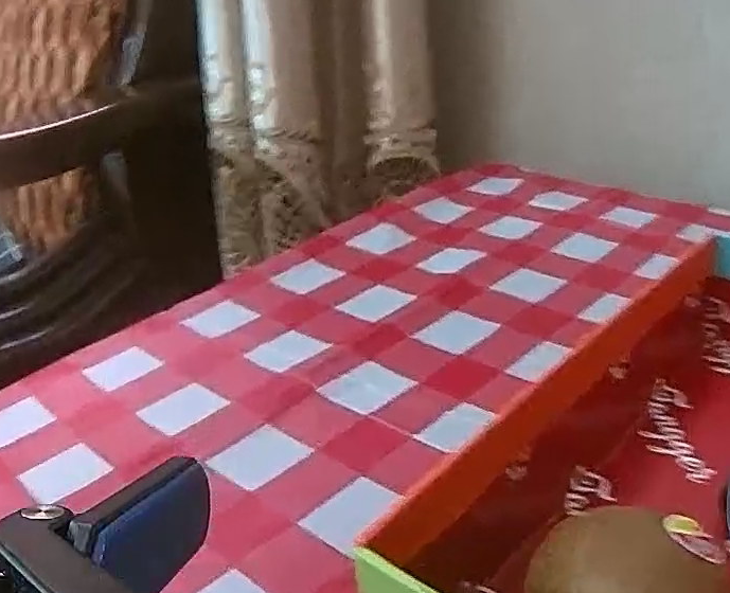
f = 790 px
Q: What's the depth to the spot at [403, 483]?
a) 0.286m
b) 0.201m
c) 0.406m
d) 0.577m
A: a)
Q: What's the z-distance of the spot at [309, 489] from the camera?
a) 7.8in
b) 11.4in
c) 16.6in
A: b)
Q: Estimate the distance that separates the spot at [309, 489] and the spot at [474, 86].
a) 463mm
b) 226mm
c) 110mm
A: a)
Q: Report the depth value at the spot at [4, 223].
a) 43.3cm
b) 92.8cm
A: b)
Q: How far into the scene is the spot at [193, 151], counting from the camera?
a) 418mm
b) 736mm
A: b)
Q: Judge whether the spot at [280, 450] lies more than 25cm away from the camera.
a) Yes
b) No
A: a)
